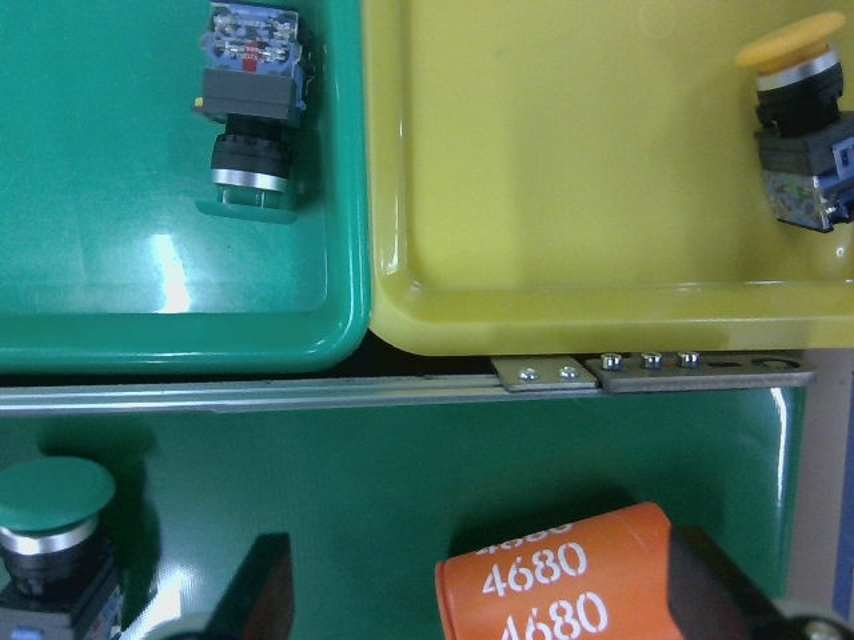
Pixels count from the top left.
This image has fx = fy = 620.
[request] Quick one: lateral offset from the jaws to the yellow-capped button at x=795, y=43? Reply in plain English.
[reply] I'd say 0.122m right.
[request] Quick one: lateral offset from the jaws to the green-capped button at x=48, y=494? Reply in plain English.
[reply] I'd say 0.146m left.
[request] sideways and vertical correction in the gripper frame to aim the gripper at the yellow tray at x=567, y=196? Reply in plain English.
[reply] Move 0.048m right and 0.099m up.
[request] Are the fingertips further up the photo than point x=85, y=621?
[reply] Yes.
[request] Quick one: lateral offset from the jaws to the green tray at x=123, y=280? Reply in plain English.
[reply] I'd say 0.145m left.
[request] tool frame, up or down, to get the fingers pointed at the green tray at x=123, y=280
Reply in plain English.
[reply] Shift up.
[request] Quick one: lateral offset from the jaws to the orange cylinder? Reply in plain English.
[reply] I'd say 0.044m right.
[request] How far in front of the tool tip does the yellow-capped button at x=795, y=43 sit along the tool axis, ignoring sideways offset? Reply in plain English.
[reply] Around 0.083m to go.
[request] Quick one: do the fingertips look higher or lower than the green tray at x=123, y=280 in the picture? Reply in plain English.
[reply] In the picture, the fingertips appear lower than the green tray at x=123, y=280.
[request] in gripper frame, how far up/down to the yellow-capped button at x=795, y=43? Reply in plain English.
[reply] Go 0.151m up.
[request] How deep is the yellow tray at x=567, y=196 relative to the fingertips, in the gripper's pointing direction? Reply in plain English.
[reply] 0.122m.
